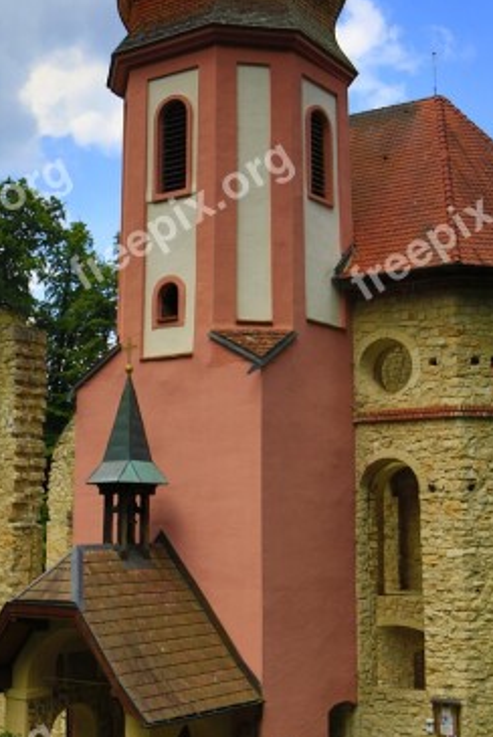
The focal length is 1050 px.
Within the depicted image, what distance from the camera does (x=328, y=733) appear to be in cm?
1497

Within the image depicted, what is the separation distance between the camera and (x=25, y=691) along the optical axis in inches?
540

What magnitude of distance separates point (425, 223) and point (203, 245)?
346 centimetres

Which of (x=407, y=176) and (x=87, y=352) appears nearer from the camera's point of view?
(x=407, y=176)

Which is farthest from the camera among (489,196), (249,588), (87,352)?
(87,352)

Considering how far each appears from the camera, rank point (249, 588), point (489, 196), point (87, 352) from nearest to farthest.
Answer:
point (249, 588)
point (489, 196)
point (87, 352)

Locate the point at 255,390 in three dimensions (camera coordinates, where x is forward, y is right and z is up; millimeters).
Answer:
(14336, 123, -296)

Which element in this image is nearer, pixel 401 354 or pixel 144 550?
pixel 144 550

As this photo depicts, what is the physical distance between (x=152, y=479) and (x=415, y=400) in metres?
3.97

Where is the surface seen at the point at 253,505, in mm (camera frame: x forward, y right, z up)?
(14088, 92, -1805)

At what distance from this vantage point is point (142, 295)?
52.4 ft

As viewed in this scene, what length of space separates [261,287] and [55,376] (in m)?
19.1

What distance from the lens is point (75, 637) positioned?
14090 millimetres

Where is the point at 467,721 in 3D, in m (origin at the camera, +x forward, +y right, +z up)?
(14.42, 2.94, -4.68)

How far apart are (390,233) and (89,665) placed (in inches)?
304

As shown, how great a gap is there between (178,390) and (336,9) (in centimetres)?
691

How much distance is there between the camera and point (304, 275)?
50.5ft

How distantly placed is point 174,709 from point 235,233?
660 centimetres

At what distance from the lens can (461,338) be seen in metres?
15.1

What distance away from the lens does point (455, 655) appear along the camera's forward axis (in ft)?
47.6

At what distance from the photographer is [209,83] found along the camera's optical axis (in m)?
15.5

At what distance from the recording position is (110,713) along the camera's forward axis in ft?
48.7
